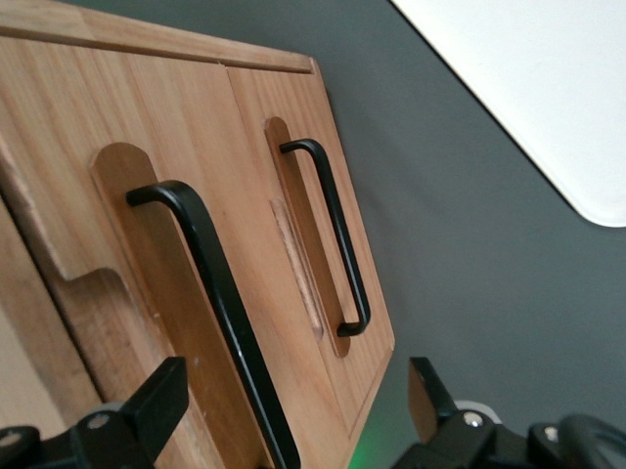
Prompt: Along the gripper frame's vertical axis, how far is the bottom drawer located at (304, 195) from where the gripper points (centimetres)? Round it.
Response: It's 7 cm up.

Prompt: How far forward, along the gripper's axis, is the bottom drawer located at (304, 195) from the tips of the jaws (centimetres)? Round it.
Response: The bottom drawer located at (304, 195): 16 cm.

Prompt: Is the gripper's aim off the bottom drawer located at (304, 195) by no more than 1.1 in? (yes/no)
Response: No.

